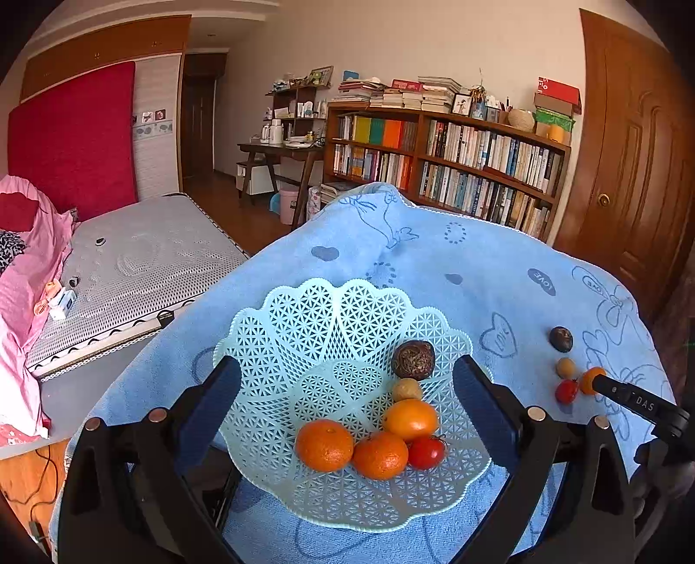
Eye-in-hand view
Which is closer to the camera if you compare the point at x=253, y=157 and the point at x=371, y=343?
point at x=371, y=343
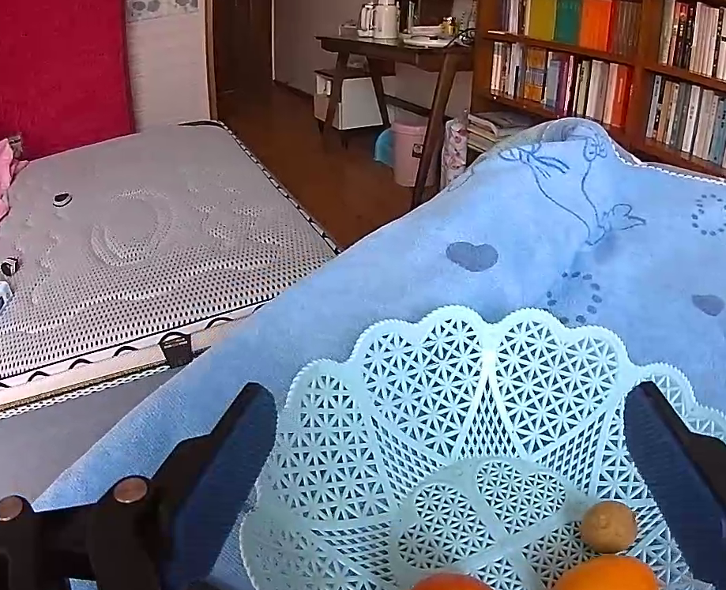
Which is closer to the camera if you compare the point at x=287, y=21 and the point at x=166, y=167?
point at x=166, y=167
